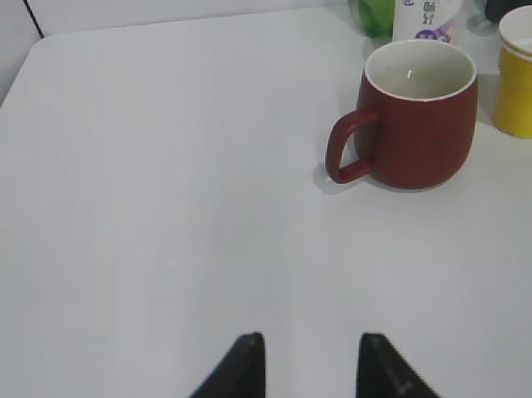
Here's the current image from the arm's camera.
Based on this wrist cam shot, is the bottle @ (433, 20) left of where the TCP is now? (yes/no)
No
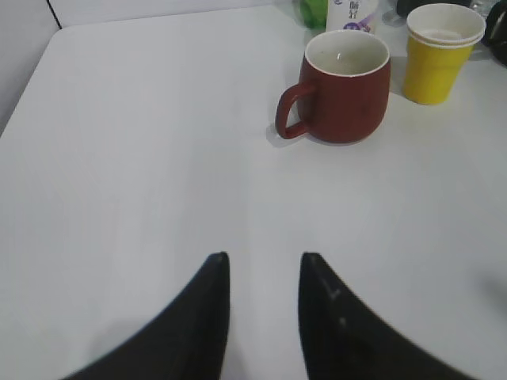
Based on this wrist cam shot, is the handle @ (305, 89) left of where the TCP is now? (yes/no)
No
